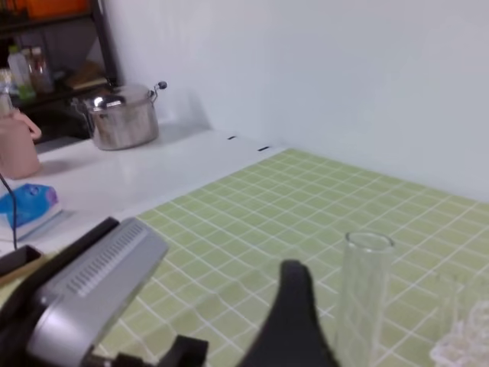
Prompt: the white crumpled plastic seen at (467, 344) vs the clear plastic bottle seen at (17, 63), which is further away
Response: clear plastic bottle

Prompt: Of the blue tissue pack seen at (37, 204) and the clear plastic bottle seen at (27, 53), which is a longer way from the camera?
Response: clear plastic bottle

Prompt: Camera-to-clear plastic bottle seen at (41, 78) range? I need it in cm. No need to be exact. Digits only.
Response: 188

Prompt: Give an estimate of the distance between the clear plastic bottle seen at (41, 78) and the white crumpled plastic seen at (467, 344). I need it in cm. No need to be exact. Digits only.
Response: 186

